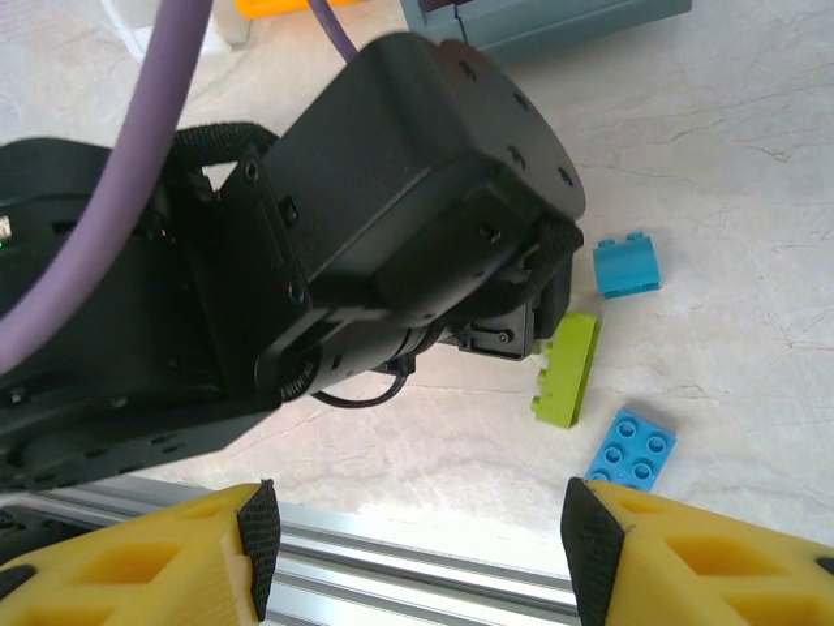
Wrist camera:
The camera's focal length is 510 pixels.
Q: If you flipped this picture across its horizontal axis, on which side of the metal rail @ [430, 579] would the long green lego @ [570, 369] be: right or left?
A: right
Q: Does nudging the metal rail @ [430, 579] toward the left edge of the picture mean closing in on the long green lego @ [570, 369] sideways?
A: no
